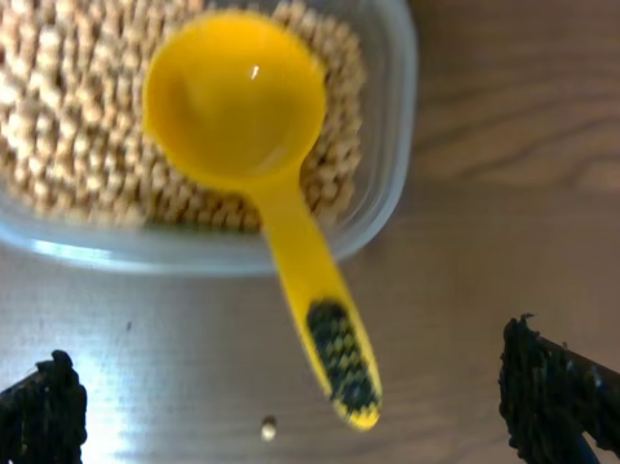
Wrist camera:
If the gripper moves 20 cm in the direction it points, is it still short of the yellow scoop at pixel <234, 84>, or not?
=> no
Please tell me how far I should go up or down in the tool frame to center on the yellow scoop at pixel <234, 84>. [cm]
=> up 5.5
The yellow scoop at pixel <234, 84>, left or right of the fingertips, and how much? [cm]
=> left 1.6
